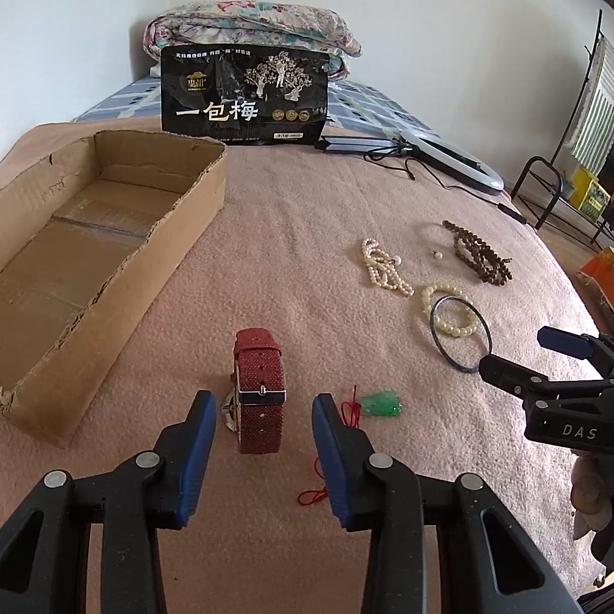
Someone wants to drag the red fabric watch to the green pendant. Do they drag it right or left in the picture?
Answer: right
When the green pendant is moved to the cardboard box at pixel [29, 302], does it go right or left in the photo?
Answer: left
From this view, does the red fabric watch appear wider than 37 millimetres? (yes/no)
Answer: no
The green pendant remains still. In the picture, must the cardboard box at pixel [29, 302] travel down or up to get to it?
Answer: down
